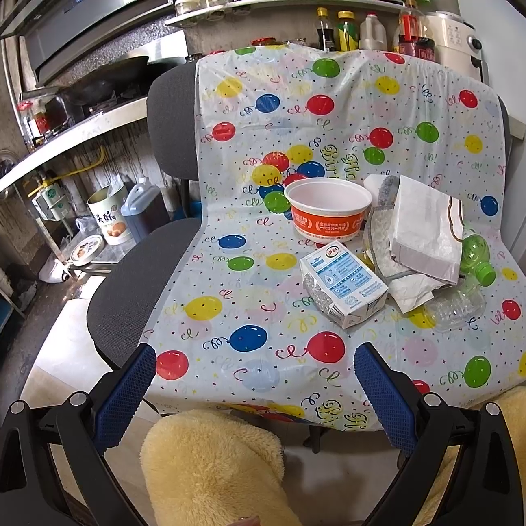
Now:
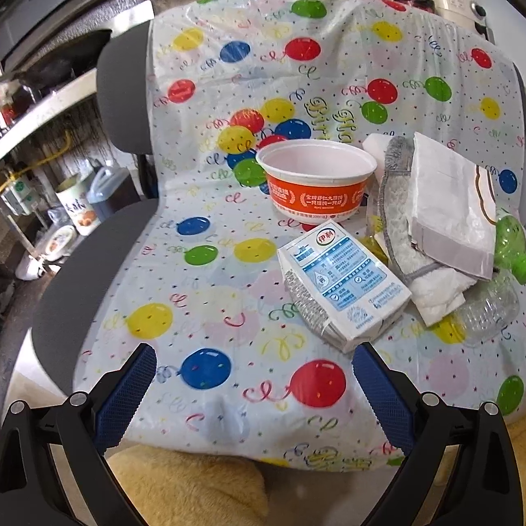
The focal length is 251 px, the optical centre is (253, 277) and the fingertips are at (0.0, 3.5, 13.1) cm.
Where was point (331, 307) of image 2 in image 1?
[334, 296]
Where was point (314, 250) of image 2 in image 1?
[324, 260]
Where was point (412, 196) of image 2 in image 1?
[394, 224]
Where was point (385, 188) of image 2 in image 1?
[372, 219]
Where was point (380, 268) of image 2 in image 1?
[368, 272]
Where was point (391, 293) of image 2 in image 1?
[374, 288]
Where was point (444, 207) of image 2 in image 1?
[419, 231]
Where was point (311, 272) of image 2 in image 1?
[322, 275]
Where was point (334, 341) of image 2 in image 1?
[336, 318]
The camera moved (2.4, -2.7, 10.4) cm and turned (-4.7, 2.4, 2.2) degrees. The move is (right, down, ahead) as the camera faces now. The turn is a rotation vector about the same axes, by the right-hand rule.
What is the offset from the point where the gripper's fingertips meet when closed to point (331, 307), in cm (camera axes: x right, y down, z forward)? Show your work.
Match in image 1: (334, 296)
Lens distortion: small
Without the rotation = (334, 296) rotated by (4.7, -2.4, -2.2) degrees = (323, 272)
Parallax in y = 272 - 307 = -35 px
Pixels from centre = 272 - 277 = -5 px
Depth = (focal length × move down - pixels from centre × move ahead) / parallax = (251 × (-2.7) - (-5) × 10.4) / (-35) = (-677.7 - (-52)) / (-35) = -625.7 / (-35) = 17.9 cm
Right of the camera ≈ 5.8 cm
Down from the camera ≈ 2.3 cm
From the fingertips = (right, down, depth) - fingertips = (5.8, 2.3, 17.9) - (0.0, 3.5, 13.1) = (5.8, -1.2, 4.8) cm
Between the fingers? no
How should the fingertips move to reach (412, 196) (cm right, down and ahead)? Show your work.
Match in image 1: (394, 224)
Lens distortion: too large to triangulate
Depth by eye ≈ 19.5 cm
Right of the camera ≈ 15.2 cm
Down from the camera ≈ -7.7 cm
From the fingertips = (right, down, depth) - fingertips = (15.2, -7.7, 19.5) - (0.0, 3.5, 13.1) = (15.2, -11.2, 6.4) cm
Between the fingers? no
